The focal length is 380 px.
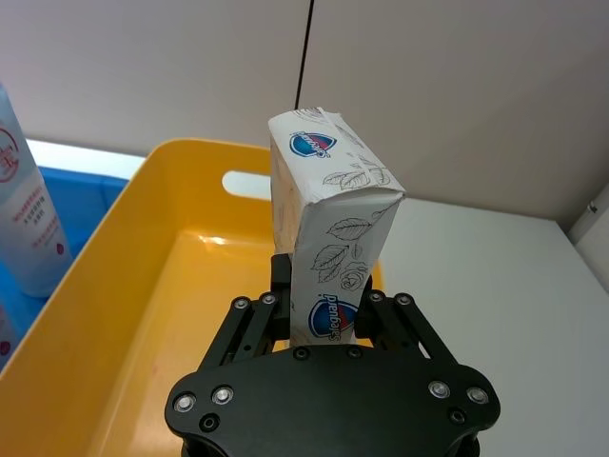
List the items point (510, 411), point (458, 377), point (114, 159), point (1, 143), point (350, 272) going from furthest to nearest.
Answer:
point (114, 159), point (510, 411), point (1, 143), point (350, 272), point (458, 377)

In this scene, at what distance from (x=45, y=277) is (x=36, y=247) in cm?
3.7

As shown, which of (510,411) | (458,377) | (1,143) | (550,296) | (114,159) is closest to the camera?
(458,377)

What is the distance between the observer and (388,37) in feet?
1.363

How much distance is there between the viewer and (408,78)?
1.459 feet

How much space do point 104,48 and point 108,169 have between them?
14.5 cm

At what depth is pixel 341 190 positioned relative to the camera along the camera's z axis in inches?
4.61

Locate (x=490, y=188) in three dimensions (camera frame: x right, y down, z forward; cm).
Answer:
(26.5, -5.6, 53.6)

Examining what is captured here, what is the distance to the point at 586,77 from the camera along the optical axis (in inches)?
16.49

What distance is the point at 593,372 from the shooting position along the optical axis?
1.140ft

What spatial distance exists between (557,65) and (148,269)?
1.581 ft

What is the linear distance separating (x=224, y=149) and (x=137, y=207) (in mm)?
91

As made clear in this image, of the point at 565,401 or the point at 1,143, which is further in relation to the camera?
the point at 565,401

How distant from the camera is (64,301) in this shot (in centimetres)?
21.2

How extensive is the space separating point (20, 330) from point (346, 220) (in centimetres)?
32.2

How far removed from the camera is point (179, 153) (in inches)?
14.08

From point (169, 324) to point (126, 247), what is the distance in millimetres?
88

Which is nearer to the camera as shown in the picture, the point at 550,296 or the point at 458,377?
the point at 458,377

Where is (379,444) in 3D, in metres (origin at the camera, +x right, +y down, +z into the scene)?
(0.018, 0.054, 0.093)

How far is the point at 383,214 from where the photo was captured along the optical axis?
122mm

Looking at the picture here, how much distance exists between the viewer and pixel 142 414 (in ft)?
0.914

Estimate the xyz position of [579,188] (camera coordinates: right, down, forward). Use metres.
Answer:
(0.388, -0.056, 0.526)

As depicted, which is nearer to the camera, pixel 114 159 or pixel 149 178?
pixel 149 178
